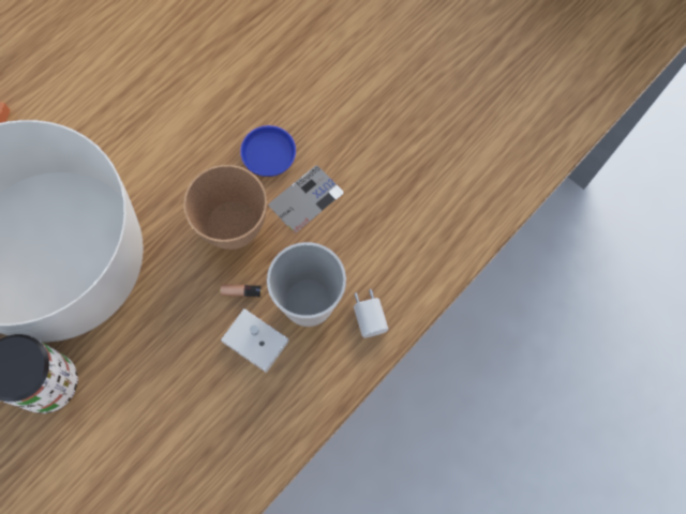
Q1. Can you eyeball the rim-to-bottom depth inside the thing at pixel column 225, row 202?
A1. 75 millimetres.

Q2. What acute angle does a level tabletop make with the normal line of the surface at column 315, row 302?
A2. 90 degrees.

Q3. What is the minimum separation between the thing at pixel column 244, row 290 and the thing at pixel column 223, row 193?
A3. 44 millimetres.

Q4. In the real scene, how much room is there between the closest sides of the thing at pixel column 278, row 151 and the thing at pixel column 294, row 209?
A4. 19 millimetres.

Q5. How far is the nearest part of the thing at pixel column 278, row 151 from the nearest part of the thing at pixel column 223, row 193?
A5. 37 millimetres.

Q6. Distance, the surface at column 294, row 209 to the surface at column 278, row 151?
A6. 85 millimetres.

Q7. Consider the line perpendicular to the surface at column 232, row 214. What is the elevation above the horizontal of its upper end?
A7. 90 degrees.

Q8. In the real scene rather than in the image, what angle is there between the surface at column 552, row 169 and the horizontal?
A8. 0 degrees.

